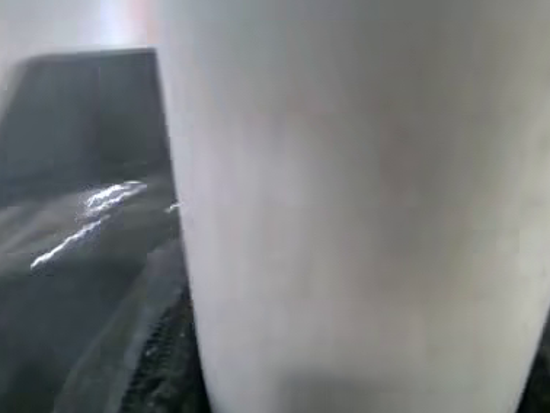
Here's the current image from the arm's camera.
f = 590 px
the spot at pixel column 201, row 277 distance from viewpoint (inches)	2.3
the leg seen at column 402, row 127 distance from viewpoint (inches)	1.9
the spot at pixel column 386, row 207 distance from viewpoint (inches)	1.9
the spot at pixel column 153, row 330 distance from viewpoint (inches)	2.5
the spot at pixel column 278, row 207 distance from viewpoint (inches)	2.0
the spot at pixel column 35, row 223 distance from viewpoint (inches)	9.5
